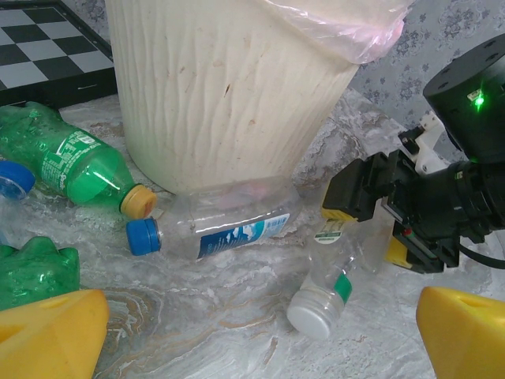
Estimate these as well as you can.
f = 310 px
**If a gripper meant to grasp the leftmost of the blue-capped bottle seen at <209, 221> or the green bottle seen at <76, 163> in the image slipped onto the other one, which did it end up grasping?**
the blue-capped bottle

**To approach the blue-capped bottle seen at <209, 221> from the side facing the green bottle seen at <76, 163>, do I come in from the right or left, in the camera view?**
left

